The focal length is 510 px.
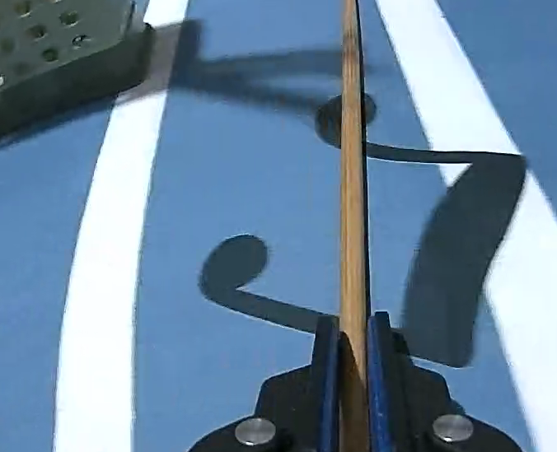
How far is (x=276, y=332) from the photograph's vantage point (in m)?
0.140

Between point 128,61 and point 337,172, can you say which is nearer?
point 337,172

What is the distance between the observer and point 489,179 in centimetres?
15.2

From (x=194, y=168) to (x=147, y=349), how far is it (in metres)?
0.072

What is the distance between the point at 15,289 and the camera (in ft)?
0.577

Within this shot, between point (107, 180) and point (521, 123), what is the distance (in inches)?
6.28

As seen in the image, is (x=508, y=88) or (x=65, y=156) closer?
(x=508, y=88)

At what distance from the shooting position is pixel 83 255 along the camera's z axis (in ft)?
0.579

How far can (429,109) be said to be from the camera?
17.8cm

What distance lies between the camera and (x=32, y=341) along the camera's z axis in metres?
0.159

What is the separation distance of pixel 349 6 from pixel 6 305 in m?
0.198

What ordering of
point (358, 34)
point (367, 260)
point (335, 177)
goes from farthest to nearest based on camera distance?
point (358, 34) → point (335, 177) → point (367, 260)

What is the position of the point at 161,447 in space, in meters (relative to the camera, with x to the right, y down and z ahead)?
(-0.033, 0.060, 0.127)

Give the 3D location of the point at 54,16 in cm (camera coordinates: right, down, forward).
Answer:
(-10.4, -9.2, 20.1)

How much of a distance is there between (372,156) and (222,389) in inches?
3.58

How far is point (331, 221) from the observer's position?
15.8 cm

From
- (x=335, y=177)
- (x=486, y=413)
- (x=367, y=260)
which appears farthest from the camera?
(x=335, y=177)

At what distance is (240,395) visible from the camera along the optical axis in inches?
5.17

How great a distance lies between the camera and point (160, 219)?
6.97 inches

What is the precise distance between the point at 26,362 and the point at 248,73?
0.488 feet

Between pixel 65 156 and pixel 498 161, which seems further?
pixel 65 156

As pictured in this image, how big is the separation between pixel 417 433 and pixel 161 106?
0.183m

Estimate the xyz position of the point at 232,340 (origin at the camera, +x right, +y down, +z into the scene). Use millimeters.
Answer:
(-13, 32, 142)
